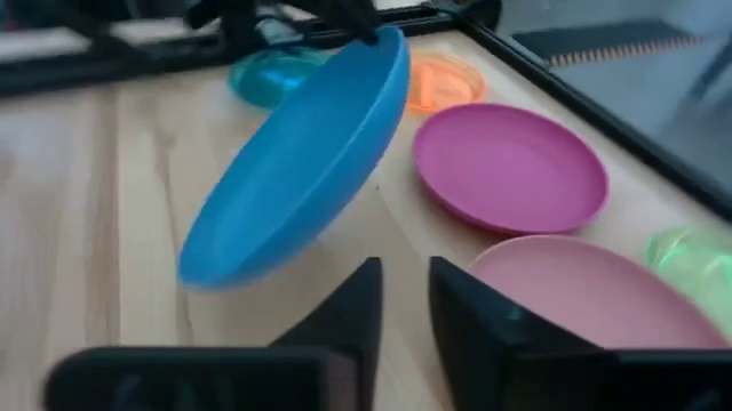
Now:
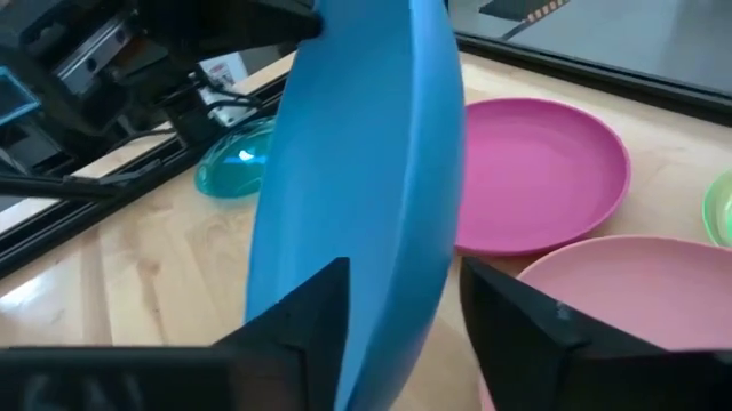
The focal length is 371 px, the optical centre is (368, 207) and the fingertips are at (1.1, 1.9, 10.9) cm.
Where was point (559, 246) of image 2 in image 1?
[530, 233]
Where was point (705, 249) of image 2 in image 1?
[640, 271]
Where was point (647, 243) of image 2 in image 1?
[600, 252]
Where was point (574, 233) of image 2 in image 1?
[545, 229]
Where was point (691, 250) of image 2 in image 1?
[630, 266]
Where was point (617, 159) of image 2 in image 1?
[598, 189]
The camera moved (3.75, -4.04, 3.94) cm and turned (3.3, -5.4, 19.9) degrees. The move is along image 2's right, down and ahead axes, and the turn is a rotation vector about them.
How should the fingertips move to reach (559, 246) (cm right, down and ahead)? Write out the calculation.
Match in image 1: (530, 233)
Lens distortion: small
With the camera's turn undone = (530, 233) rotated by (-3.3, 5.4, -19.9) degrees = (576, 190)
Shift in y = 190 - 246 = -56 px
Pixels from centre = 190 - 207 = -17 px
Depth = (focal length × move down - pixels from centre × move ahead) / shift = (371 × (-4.04) - (-17) × 3.94) / (-56) = (-1498.84 - (-66.98)) / (-56) = -1431.86 / (-56) = 25.6 cm
Right of the camera = (x - centre x) × depth / focal length = (559 - 368) × 25.6 / 371 = 13.2 cm
Down from the camera = (y - centre y) × depth / focal length = (246 - 207) × 25.6 / 371 = 2.7 cm
From the fingertips = (right, down, depth) - fingertips = (13.2, 2.7, 25.6) - (1.1, 1.9, 10.9) = (12.1, 0.8, 14.7) cm
Between the fingers? no
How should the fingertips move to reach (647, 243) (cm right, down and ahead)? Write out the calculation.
Match in image 1: (600, 252)
Lens distortion: small
With the camera's turn undone = (600, 252) rotated by (-3.3, 5.4, -19.9) degrees = (657, 183)
Shift in y = 183 - 243 = -60 px
Pixels from centre = 183 - 207 = -24 px
Depth = (focal length × move down - pixels from centre × move ahead) / shift = (371 × (-4.04) - (-24) × 3.94) / (-60) = (-1498.84 - (-94.56)) / (-60) = -1404.28 / (-60) = 23.4 cm
Right of the camera ≈ 17.8 cm
Down from the camera ≈ 2.3 cm
From the fingertips = (right, down, depth) - fingertips = (17.8, 2.3, 23.4) - (1.1, 1.9, 10.9) = (16.7, 0.4, 12.5) cm
Between the fingers? no
